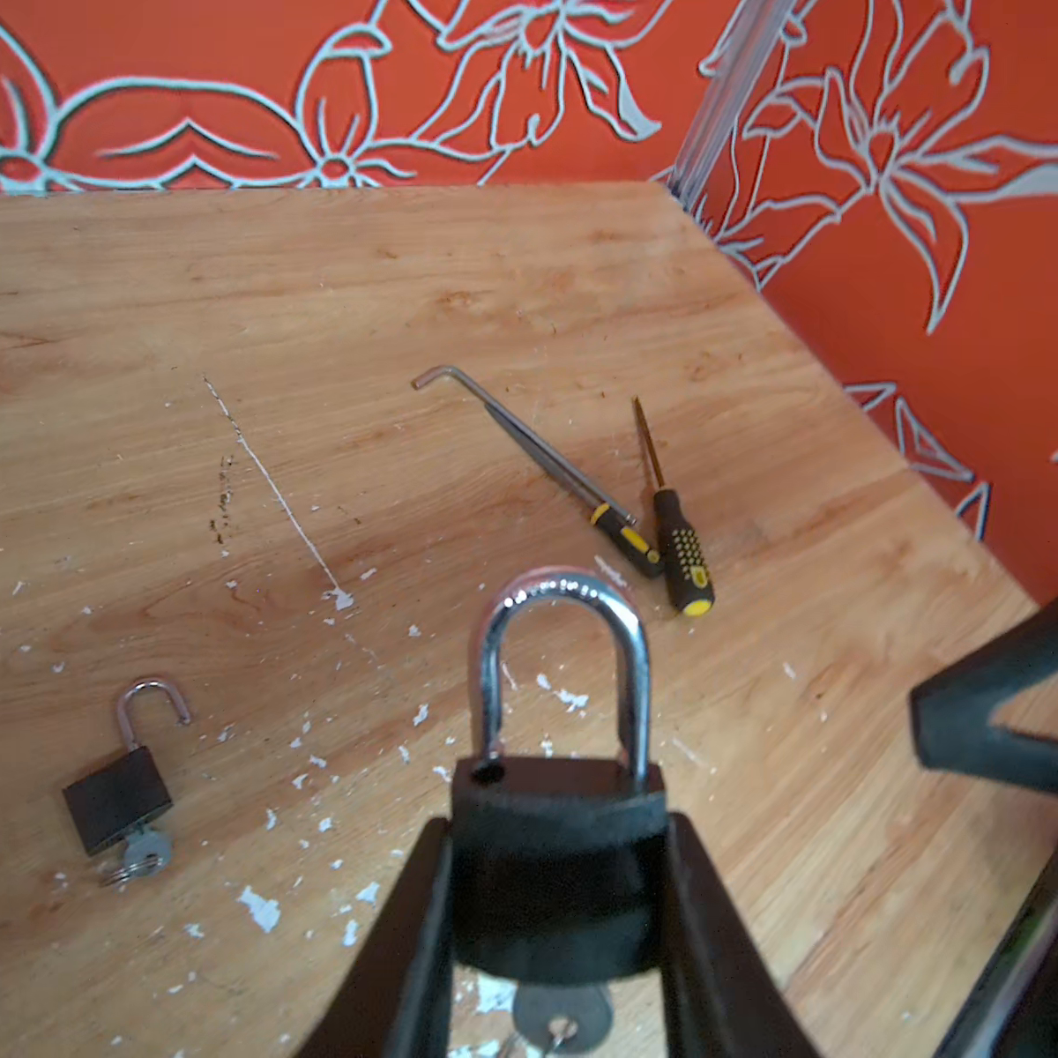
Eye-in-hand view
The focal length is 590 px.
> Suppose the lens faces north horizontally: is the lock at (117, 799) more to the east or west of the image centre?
west
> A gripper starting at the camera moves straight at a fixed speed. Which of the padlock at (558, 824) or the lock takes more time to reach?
the lock
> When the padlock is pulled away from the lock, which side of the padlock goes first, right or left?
right
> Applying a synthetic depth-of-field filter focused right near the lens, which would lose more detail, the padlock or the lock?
the lock
